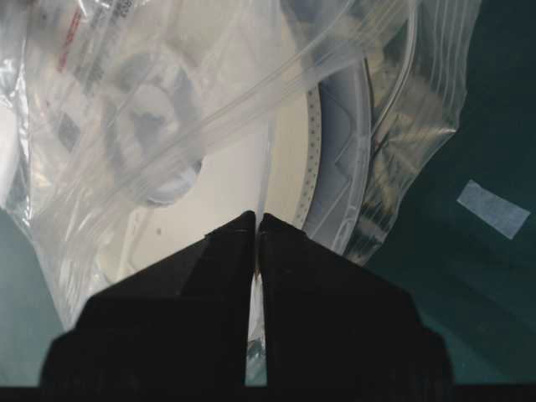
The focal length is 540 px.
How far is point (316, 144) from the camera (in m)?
0.166
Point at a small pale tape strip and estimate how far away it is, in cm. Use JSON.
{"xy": [492, 209], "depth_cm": 14.6}
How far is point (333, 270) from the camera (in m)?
0.099
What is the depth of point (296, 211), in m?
0.172
